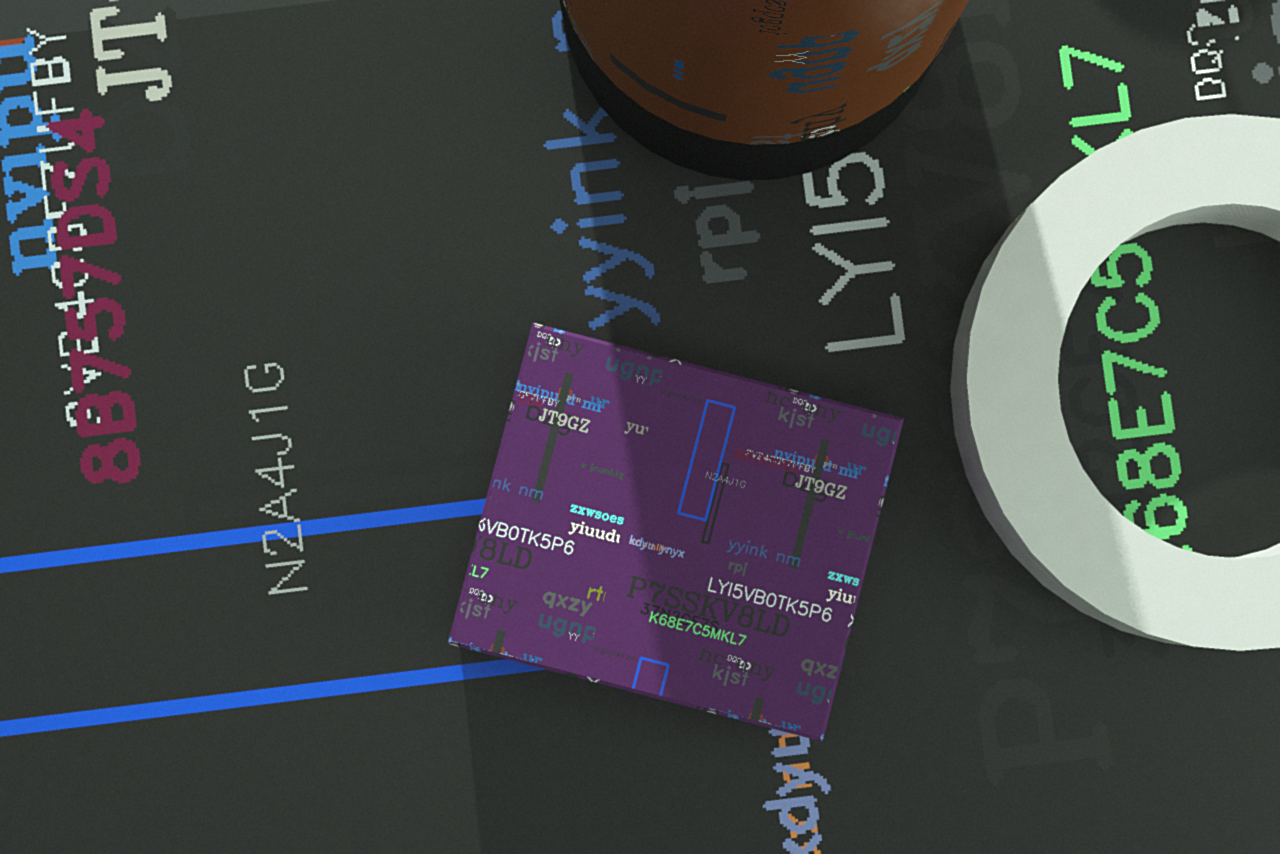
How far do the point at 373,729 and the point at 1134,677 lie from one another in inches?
6.68

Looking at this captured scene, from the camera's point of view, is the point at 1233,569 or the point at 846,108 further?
the point at 1233,569

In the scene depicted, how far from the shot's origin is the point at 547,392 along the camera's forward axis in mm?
442

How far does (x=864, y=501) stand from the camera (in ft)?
1.445

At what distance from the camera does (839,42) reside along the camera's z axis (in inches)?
13.95

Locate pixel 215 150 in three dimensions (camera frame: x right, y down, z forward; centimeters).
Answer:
(-9.6, -6.3, 47.4)

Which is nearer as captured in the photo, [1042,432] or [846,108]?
[846,108]

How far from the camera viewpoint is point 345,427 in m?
0.470

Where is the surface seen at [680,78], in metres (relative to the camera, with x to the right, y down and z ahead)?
(0.008, -0.065, 0.392)

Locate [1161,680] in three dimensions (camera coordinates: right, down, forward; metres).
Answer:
(0.116, 0.056, 0.465)

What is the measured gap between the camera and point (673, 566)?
0.439 meters

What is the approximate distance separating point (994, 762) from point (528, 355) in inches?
5.42

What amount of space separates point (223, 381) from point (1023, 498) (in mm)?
179

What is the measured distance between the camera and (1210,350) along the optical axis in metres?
0.471

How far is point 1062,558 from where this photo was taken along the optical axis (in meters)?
0.443

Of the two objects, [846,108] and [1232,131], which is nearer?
[846,108]

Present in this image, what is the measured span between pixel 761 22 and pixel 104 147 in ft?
0.640

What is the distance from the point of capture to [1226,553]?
0.467 meters

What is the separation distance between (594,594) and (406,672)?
0.054m

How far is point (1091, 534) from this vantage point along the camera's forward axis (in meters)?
0.444

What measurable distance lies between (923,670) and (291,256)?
0.556 feet
